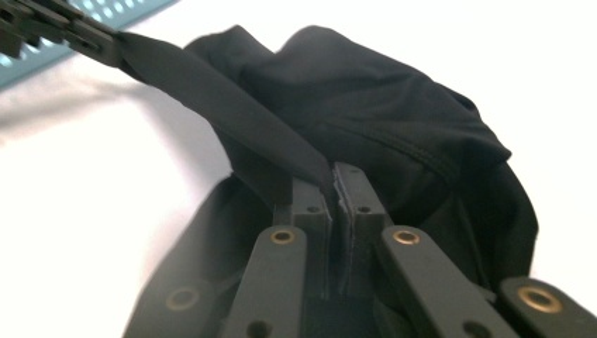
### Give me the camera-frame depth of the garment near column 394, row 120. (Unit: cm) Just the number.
15.8

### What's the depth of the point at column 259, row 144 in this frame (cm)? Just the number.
13.9

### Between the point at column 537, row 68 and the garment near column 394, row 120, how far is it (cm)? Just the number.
14.3

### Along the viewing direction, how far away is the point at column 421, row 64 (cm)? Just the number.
24.1

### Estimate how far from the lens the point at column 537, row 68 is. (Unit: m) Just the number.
0.218

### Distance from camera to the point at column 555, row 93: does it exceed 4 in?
Yes.

